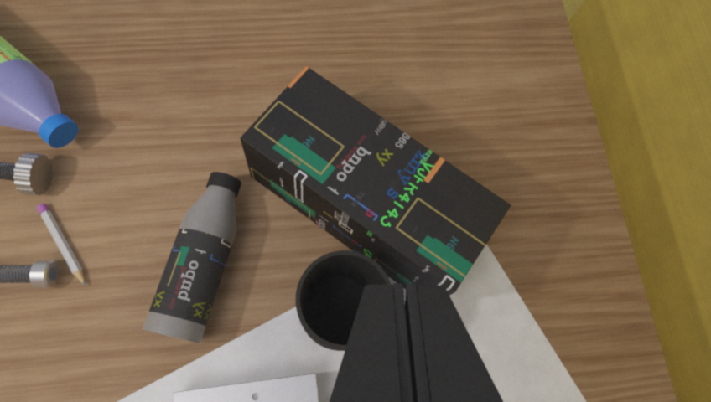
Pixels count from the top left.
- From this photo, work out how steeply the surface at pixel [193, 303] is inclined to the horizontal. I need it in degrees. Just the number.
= 34
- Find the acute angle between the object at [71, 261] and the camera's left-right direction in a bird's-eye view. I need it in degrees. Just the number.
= 55
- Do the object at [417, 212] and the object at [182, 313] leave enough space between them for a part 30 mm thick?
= No.
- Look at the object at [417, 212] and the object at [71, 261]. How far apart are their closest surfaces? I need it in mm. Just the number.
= 174
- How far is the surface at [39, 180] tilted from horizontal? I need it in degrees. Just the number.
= 90
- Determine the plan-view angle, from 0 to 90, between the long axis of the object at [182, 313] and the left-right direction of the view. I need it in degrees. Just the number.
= 77
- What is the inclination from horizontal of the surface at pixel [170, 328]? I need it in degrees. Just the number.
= 8
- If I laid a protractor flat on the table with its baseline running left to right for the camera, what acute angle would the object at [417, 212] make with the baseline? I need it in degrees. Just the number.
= 36
